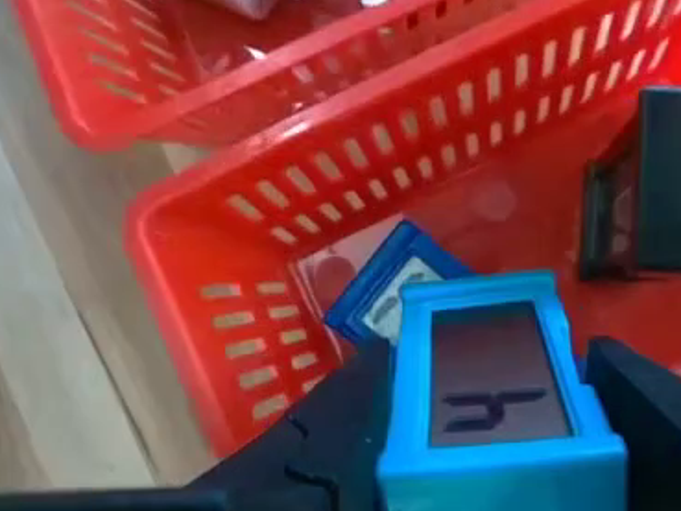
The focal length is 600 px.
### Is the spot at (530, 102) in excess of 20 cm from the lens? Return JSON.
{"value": false}

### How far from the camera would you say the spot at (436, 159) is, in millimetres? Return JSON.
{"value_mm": 155}

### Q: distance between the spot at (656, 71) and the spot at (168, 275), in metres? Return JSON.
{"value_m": 0.14}

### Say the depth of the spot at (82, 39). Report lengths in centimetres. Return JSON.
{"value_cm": 15}

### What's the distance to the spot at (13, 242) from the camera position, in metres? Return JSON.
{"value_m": 0.20}

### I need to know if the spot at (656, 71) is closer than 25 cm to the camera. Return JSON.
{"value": true}

